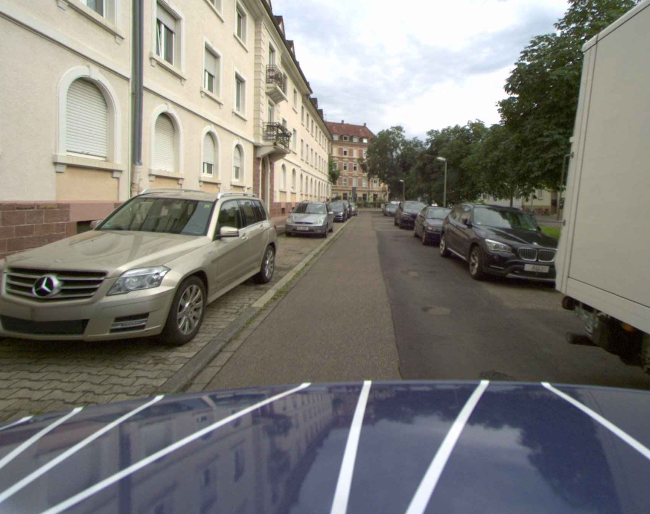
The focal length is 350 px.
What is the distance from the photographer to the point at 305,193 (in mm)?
31224

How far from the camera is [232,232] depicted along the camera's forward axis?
17.9 ft

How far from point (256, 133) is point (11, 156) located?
11.5 m

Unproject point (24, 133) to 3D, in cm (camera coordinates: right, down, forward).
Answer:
(-486, -205, 612)

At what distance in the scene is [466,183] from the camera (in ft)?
83.0

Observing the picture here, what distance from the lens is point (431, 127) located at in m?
33.9

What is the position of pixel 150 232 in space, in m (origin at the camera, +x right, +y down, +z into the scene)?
(-2.67, -0.42, 5.77)

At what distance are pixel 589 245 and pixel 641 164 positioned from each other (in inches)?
28.8

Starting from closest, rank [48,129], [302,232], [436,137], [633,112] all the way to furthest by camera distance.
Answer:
[633,112] < [48,129] < [302,232] < [436,137]

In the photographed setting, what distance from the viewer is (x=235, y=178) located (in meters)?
15.6

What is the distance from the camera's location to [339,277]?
7.60 metres

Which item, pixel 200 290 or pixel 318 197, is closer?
pixel 200 290

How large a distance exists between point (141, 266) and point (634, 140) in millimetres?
4412

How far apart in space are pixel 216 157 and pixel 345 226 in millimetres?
10627

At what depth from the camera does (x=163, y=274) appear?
12.6ft

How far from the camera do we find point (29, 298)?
11.1 feet

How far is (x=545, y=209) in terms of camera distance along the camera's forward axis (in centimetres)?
3988

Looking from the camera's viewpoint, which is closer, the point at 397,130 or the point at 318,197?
the point at 318,197

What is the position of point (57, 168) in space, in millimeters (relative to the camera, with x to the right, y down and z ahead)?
(-4727, -1619, 6705)

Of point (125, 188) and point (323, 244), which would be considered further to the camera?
point (323, 244)

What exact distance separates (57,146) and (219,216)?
4042 mm

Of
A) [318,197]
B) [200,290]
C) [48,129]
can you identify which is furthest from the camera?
[318,197]

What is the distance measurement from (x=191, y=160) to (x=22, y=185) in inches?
213
